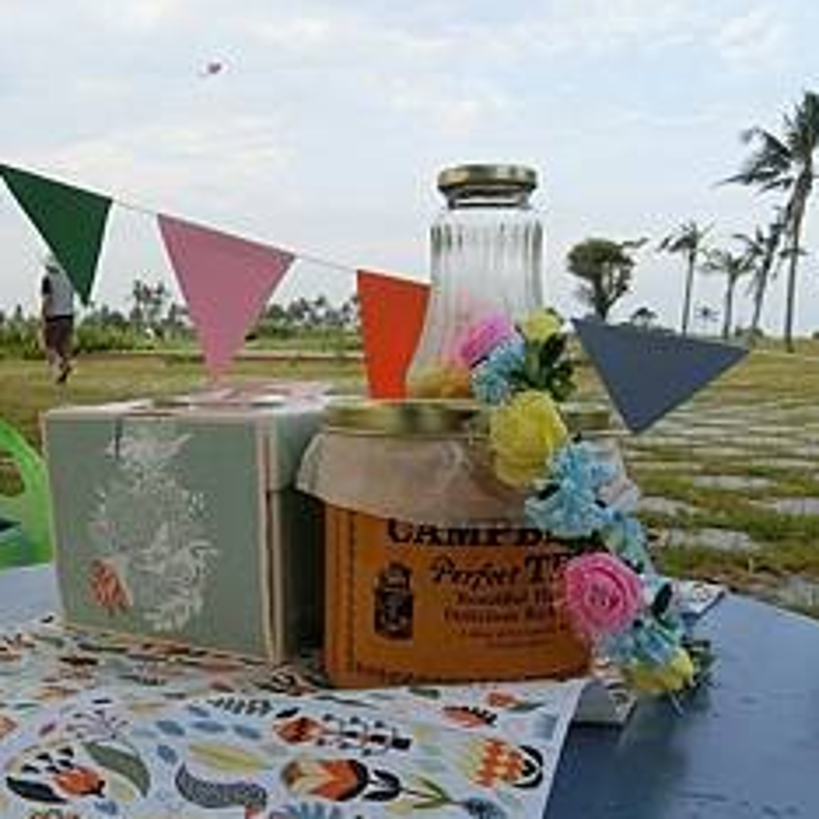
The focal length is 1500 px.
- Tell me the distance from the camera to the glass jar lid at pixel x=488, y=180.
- 0.634m
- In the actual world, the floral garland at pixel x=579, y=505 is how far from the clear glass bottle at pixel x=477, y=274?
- 0.145m
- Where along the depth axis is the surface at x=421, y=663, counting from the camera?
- 0.600m
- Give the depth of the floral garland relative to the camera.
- 0.561m
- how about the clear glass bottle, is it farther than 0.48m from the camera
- yes
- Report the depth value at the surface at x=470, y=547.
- 0.580m
